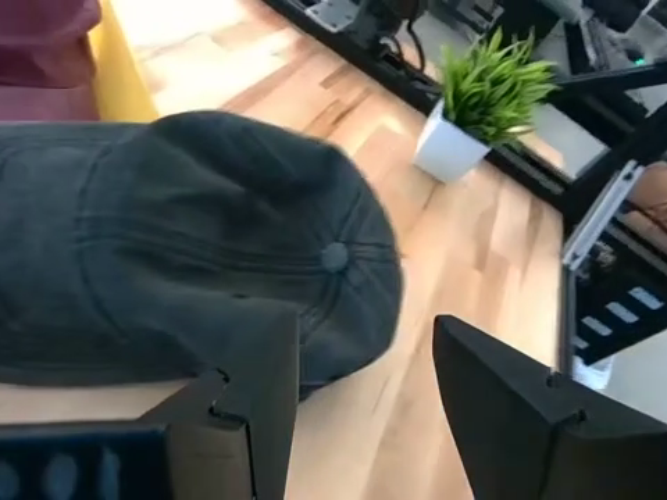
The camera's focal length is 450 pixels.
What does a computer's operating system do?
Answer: It manages the computer's hardware and lets other programs run on it.
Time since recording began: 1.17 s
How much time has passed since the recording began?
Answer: 1.17 seconds have passed since the recording began.
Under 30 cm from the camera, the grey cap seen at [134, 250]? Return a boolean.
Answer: True
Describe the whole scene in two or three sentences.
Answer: A dark cap lies on a light wooden surface, with a gripper's two dark fingers reaching in from the bottom of the view. Beyond it, a small potted green plant sits beside a black frame. Something dark red and something yellow are partly visible in the upper left corner.
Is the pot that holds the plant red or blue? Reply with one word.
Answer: White
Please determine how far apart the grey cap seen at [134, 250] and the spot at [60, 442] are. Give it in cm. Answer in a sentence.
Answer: The 3D distance between the grey cap seen at [134, 250] and the spot at [60, 442] comes to 18.5 cm.
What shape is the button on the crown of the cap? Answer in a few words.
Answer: Small and round
